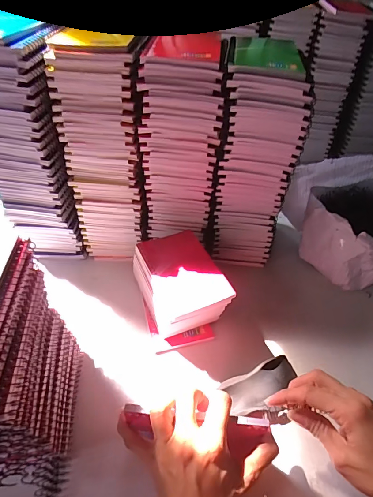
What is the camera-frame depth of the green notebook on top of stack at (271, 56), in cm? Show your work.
Edges: (227, 55), (305, 65)
Actual size parallel to the image plane ≈ 9.0 cm
Size in the image = √((305 − 227)² + (65 − 55)²) = 79 px
Focal length ≈ 330 px
Depth = focal length × actual size ÷ size in the image = 330 × 9.0 ÷ 79 = 37.6 cm
